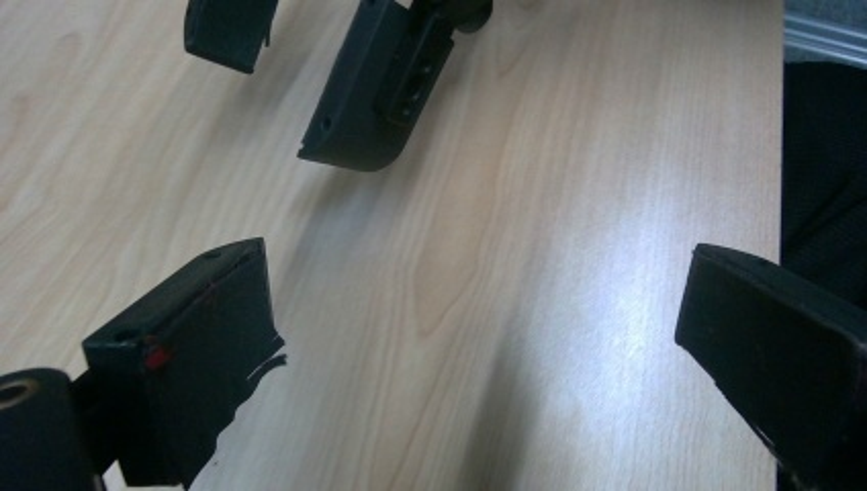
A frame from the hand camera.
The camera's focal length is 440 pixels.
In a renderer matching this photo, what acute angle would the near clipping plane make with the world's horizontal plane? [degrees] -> 22 deg
